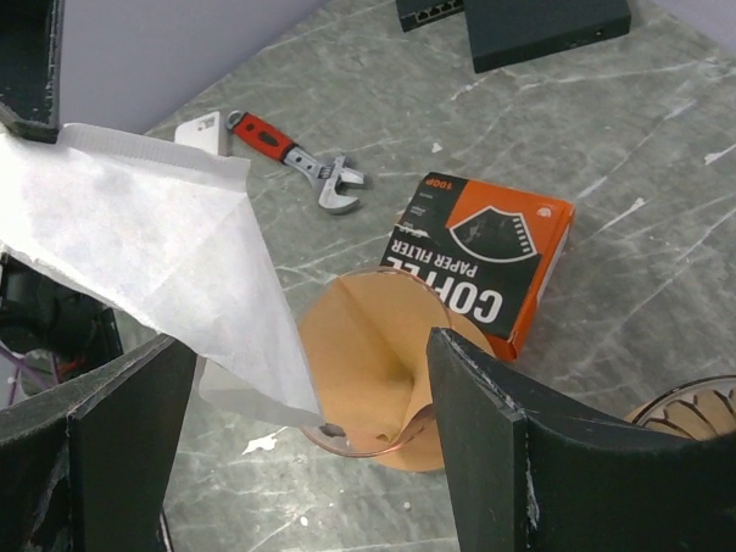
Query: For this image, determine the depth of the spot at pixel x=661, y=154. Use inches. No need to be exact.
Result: Roughly 20 inches.
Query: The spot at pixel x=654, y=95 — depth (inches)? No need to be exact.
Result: Maybe 21 inches.
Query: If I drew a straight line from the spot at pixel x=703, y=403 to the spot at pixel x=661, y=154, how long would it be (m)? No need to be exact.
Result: Looks like 0.33 metres.
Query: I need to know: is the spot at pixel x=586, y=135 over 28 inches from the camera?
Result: No
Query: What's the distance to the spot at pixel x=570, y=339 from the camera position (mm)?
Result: The camera is 463 millimetres from the spot at pixel x=570, y=339.
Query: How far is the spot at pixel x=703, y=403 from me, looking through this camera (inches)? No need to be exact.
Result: 10 inches or so.
